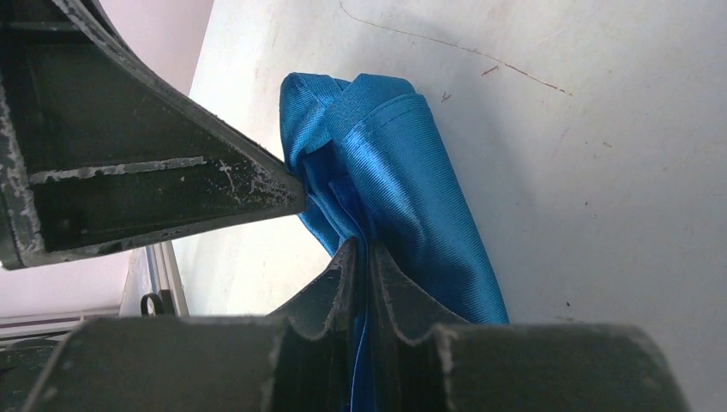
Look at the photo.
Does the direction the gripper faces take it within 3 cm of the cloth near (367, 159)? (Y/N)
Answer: N
